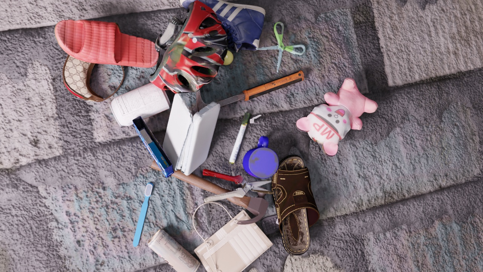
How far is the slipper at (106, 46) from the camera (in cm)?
84.8
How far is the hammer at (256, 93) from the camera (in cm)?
95.4
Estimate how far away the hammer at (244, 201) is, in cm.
90.9
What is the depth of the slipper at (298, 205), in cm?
92.7
